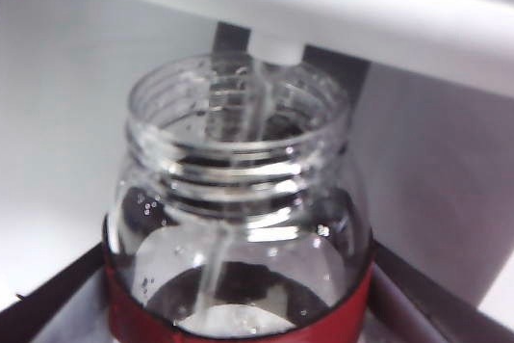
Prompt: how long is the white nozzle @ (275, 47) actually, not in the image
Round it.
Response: 1 cm

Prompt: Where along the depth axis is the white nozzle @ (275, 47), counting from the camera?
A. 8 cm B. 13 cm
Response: A. 8 cm

